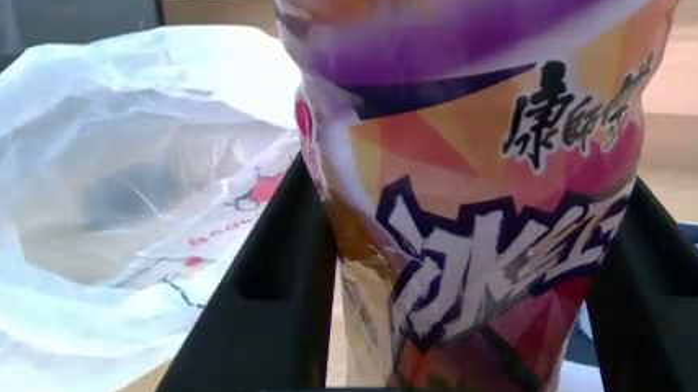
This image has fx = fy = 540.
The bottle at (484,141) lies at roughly 6.6 cm from the camera.
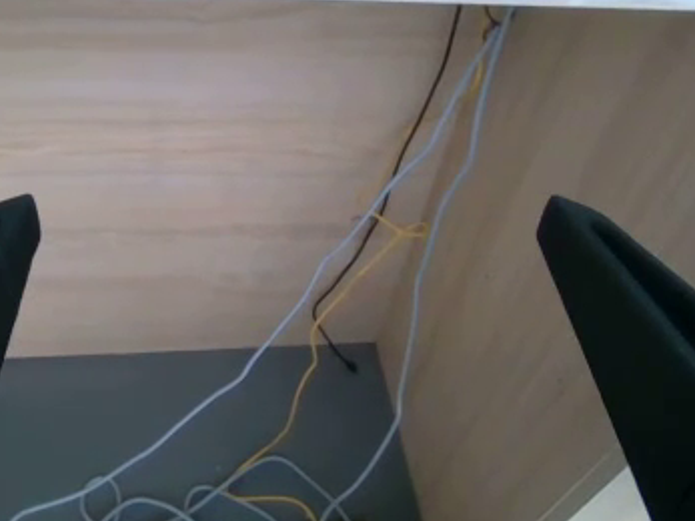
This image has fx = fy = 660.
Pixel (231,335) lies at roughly 117.5 cm from the camera.
